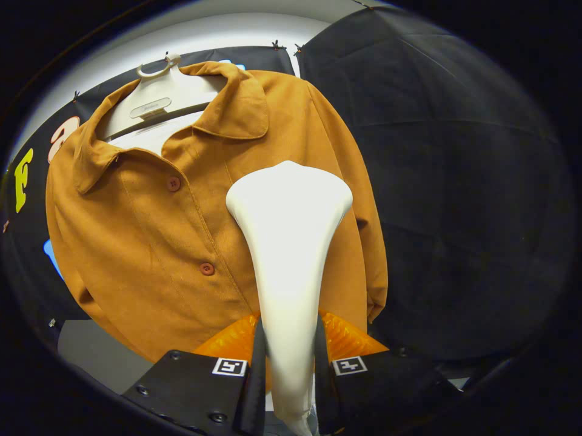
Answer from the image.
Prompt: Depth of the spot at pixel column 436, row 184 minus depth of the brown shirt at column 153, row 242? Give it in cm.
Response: Approx. 30.6 cm

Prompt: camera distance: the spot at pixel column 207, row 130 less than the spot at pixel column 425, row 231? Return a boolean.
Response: True

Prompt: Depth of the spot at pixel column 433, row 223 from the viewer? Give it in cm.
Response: Approx. 49.6 cm

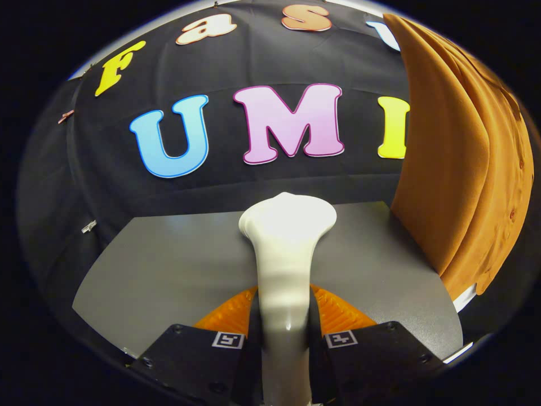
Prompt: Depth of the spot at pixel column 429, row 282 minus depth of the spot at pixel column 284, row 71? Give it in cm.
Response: Approx. -35.1 cm

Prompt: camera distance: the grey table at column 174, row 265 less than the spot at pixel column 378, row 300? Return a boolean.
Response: False

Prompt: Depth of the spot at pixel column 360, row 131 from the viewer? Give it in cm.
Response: Approx. 58.3 cm

